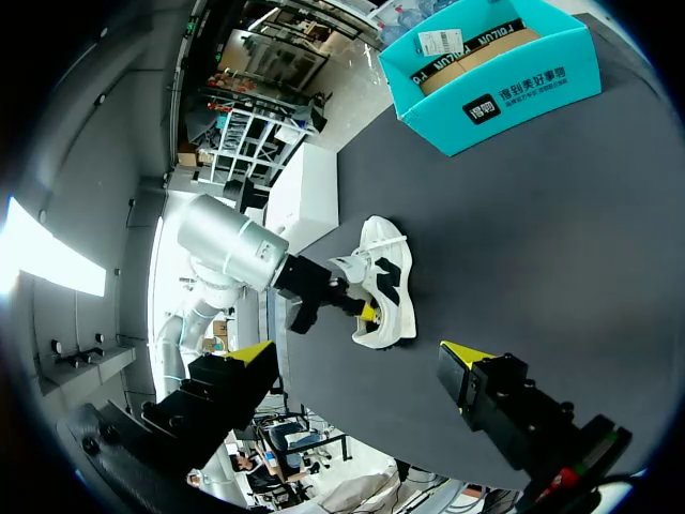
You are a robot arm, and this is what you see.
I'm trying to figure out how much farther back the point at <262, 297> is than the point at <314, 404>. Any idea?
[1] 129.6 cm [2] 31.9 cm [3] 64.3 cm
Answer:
3
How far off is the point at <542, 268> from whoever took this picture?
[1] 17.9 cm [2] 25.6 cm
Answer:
2
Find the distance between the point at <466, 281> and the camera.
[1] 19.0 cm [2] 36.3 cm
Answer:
2
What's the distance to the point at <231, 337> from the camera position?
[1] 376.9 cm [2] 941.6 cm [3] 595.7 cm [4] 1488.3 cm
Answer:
1
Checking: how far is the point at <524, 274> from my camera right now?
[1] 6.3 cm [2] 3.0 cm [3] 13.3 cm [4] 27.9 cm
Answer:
4
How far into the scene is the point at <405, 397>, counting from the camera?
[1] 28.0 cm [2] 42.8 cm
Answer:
2
